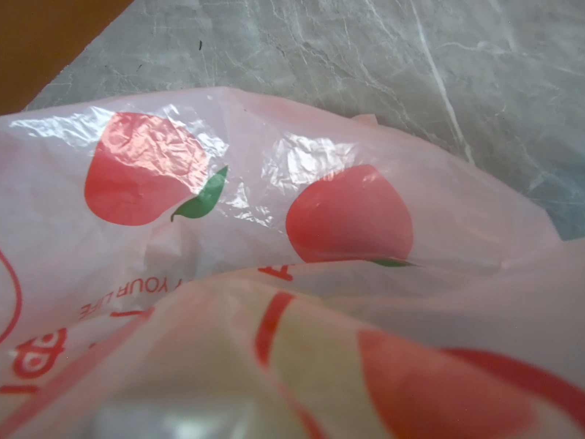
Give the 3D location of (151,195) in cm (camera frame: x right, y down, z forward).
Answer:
(-6.9, -1.1, 12.1)

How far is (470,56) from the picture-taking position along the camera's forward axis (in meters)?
0.21

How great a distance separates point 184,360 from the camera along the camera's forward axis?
69 millimetres

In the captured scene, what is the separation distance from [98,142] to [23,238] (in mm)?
50

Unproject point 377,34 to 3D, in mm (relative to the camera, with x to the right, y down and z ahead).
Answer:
(81, -165, 230)

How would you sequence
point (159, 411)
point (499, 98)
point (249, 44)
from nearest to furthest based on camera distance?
1. point (159, 411)
2. point (499, 98)
3. point (249, 44)

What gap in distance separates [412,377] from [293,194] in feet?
0.25

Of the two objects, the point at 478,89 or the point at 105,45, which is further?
the point at 105,45

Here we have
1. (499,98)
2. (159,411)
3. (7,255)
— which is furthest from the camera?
(499,98)

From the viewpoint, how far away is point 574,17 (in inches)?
8.45

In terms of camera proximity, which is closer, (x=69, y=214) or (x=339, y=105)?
(x=69, y=214)

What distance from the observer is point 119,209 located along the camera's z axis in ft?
0.39

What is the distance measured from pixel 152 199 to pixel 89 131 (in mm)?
41

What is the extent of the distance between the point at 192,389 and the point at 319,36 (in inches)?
10.87

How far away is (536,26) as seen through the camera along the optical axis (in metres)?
0.22

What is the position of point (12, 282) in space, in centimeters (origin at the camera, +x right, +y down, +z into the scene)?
(-11.8, 2.5, 10.4)

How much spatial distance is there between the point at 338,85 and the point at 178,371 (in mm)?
226

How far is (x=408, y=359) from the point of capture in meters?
0.07

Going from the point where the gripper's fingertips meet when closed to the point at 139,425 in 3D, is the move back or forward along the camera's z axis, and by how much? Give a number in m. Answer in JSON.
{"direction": "back", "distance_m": 0.036}

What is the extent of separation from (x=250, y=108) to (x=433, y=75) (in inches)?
7.30

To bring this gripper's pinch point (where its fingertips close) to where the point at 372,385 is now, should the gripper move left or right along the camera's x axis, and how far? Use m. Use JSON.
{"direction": "right", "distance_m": 0.022}

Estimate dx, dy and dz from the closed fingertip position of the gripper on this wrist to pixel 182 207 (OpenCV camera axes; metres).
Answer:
(-0.053, -0.053, 0.027)

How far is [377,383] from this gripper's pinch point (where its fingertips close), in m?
0.04

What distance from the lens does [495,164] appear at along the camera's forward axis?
185 mm

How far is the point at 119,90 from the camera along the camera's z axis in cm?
24.3

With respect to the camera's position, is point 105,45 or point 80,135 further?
point 105,45

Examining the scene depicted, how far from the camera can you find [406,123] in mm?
202
